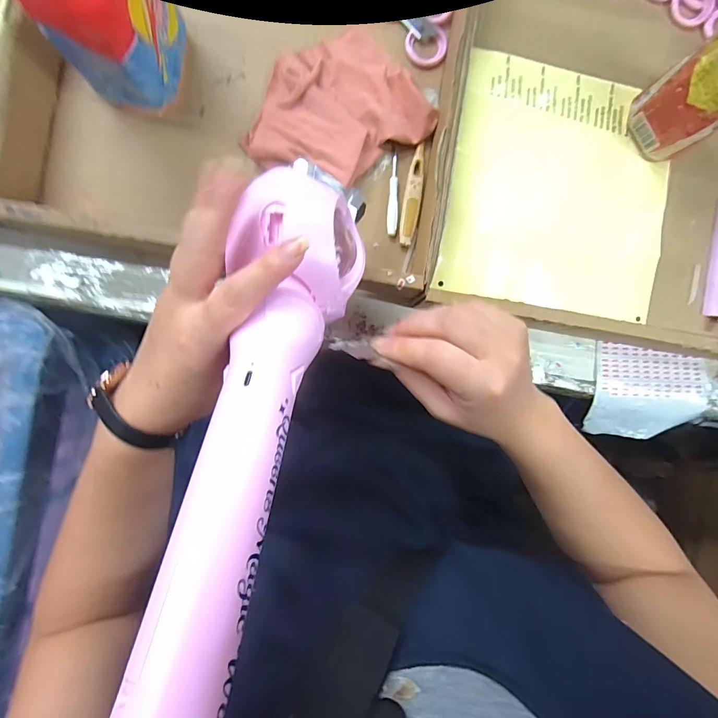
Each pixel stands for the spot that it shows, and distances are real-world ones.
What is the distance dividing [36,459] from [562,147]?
555 mm

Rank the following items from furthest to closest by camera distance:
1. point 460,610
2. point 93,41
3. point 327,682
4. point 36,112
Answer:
1. point 36,112
2. point 93,41
3. point 460,610
4. point 327,682

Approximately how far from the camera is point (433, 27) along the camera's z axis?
1.176 ft

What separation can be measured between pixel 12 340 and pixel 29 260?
7.9 centimetres

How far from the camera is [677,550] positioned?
1.002ft

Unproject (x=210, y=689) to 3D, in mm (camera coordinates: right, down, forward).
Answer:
(-52, 114, 137)

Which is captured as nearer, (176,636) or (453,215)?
(176,636)

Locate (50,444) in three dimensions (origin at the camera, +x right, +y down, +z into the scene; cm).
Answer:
(-29.3, 8.1, 37.6)

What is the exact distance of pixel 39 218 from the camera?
0.297 metres

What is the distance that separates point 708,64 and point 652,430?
12.07 inches

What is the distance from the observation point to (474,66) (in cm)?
34.4

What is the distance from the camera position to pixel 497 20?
14.37 inches

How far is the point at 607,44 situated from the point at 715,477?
2.315ft

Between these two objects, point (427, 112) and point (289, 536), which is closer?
point (289, 536)

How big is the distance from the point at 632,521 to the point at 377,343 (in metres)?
0.240

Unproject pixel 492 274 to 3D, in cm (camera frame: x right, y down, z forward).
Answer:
(12.5, -7.9, 36.9)

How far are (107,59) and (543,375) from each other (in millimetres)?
432

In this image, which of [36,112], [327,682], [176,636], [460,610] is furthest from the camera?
[36,112]

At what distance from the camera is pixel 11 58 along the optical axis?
0.299m

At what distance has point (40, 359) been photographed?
33.0cm

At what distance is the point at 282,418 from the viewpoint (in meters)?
0.192

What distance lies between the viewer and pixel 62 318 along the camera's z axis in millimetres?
375

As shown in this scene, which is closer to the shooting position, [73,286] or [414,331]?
[414,331]
